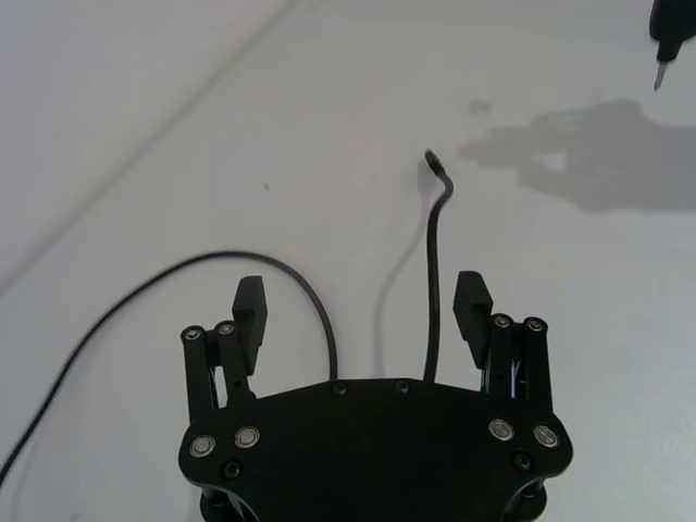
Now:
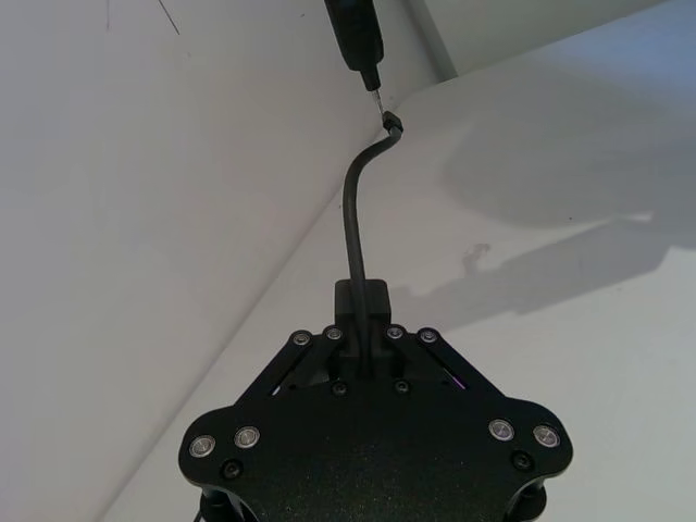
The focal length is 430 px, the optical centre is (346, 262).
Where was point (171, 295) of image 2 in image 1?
[117, 97]
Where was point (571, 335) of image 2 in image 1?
[575, 260]
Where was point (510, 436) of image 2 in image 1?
on the gripper
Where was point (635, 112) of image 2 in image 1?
out of view
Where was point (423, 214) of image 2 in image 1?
[440, 77]
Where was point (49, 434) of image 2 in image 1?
out of view
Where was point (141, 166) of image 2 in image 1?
out of view
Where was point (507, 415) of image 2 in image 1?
on the gripper
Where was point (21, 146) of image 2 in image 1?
out of view
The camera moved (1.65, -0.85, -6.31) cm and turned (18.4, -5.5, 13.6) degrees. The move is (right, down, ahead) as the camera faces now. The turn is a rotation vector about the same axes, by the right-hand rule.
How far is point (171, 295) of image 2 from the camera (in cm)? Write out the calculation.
Same point in image 1: (117, 97)
Lens distortion: small
Without the rotation = (117, 97) rotated by (-18.4, 5.5, -13.6) degrees = (163, 293)
Disparity in x = 163 - 171 = -8 px, too small to triangulate
Depth ≈ 51.5 cm
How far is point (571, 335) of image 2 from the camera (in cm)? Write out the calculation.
Same point in image 1: (575, 260)
Lens distortion: small
Without the rotation = (575, 260) rotated by (-18.4, 5.5, -13.6) degrees = (649, 340)
Disparity in x = 649 - 571 = 78 px
Pixels from centre = 649 - 346 = 303 px
Depth = (focal length * move right - pixels from centre * move ahead) / disparity = (430 * 1.65 - 303 * (-6.31)) / 78 = (709.5 - (-1911.93)) / 78 = 2621.43 / 78 = 33.6 cm
